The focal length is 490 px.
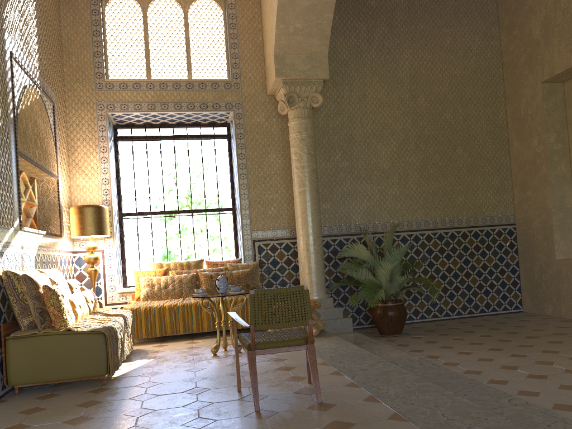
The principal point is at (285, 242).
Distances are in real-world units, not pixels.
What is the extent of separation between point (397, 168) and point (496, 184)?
2.76 m

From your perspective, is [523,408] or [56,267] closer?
[523,408]

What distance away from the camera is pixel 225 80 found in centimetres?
1152

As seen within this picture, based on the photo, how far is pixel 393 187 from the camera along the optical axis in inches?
483

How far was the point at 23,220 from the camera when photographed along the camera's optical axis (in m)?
8.24

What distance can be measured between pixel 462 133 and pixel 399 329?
554 centimetres

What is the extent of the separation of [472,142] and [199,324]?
829cm

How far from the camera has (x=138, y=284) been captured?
1050 centimetres

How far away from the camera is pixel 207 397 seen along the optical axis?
5.56 m

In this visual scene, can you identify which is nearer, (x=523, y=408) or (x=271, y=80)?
(x=523, y=408)

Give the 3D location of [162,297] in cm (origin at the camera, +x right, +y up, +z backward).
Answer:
(-258, -115, -1031)

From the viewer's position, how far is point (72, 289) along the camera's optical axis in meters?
8.12

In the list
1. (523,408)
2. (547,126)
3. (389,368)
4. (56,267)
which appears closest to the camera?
(523,408)

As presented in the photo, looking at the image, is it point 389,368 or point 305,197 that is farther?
point 305,197

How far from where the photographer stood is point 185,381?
20.9 feet

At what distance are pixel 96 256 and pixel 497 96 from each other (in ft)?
34.9

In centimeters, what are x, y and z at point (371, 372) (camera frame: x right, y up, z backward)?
(106, -163, -618)

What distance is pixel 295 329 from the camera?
574 centimetres

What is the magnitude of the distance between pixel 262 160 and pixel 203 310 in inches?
153

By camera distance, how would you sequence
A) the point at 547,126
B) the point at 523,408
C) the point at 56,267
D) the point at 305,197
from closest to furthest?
the point at 523,408
the point at 56,267
the point at 305,197
the point at 547,126

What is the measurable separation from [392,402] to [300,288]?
1.45 m

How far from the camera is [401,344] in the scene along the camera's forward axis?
31.9ft

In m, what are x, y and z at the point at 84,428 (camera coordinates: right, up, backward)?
(-1.95, -1.80, -4.78)
